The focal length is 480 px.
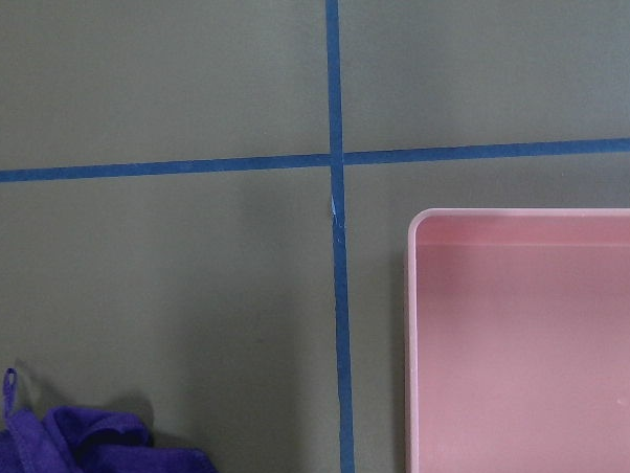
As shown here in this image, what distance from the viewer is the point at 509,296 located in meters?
0.360

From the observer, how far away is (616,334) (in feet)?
1.153

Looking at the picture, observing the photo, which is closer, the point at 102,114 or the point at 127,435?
the point at 127,435

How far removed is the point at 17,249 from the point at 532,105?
0.426 meters

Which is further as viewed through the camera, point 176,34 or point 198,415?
point 176,34

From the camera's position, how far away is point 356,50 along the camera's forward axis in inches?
15.27

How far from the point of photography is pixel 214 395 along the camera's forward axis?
0.370 m

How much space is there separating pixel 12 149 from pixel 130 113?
4.13 inches

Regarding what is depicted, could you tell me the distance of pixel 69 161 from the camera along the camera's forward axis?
39.6cm

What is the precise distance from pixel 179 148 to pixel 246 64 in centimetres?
8.7

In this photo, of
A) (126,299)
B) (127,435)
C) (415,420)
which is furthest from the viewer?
(126,299)

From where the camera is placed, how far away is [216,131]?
0.390m

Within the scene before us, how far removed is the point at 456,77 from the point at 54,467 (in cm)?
40.8

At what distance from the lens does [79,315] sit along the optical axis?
384 millimetres

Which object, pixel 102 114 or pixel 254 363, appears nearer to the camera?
pixel 254 363

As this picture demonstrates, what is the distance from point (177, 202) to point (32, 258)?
127mm

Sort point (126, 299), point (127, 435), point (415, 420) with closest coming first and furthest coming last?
point (415, 420)
point (127, 435)
point (126, 299)

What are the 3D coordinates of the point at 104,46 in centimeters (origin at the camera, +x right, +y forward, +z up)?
(-17.7, 40.3, 16.0)

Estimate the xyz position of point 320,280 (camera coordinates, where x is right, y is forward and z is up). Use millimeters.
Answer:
(4, 373, -34)

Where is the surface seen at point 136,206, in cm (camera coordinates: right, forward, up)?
(-14.4, 38.9, 2.4)

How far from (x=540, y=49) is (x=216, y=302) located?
12.66 inches

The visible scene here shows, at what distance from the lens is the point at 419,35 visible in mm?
385

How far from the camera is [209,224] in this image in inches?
15.09
